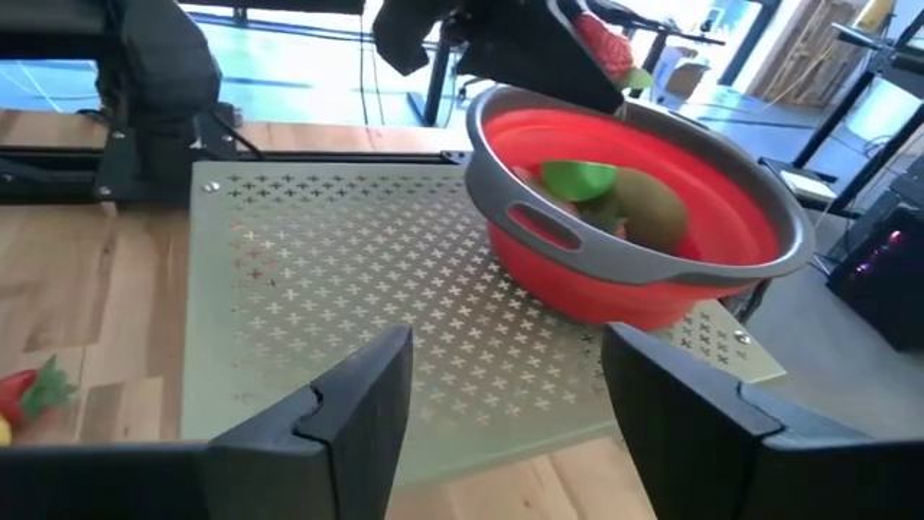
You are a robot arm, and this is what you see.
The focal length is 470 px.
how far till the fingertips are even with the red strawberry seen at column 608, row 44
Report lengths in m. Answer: About 0.161m
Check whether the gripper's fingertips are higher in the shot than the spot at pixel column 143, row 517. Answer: Yes
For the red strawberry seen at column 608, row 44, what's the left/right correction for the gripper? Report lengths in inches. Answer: Right: 2.3in
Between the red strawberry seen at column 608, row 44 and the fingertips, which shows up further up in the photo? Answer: The red strawberry seen at column 608, row 44
